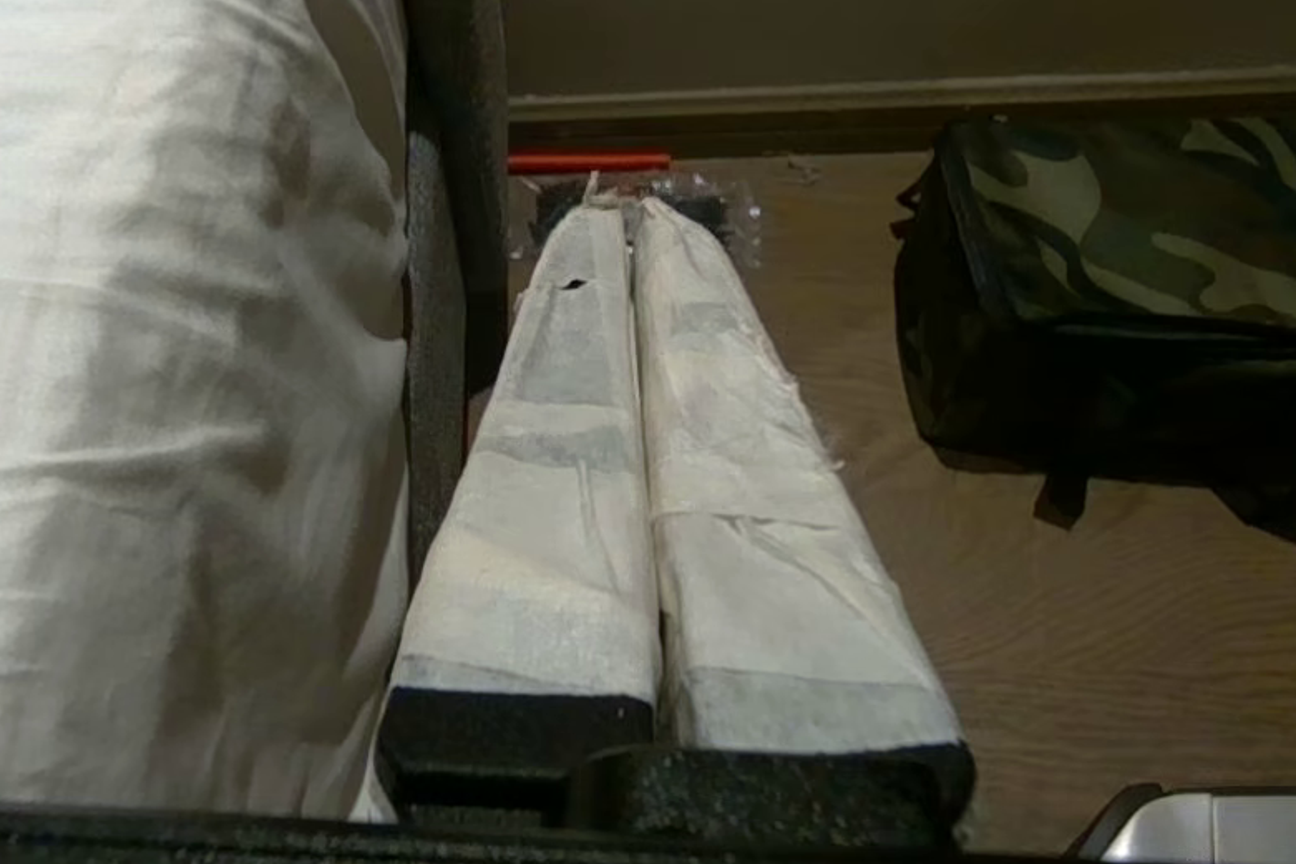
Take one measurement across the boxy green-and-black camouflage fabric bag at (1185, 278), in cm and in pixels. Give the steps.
True size ≈ 26.1 cm
Opposite edges: (1165, 480), (1202, 120)
Size in pixels = √((1202 - 1165)² + (480 - 120)²) = 362 px
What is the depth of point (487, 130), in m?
0.667
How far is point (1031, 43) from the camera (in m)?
0.923
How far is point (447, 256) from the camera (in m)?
0.669
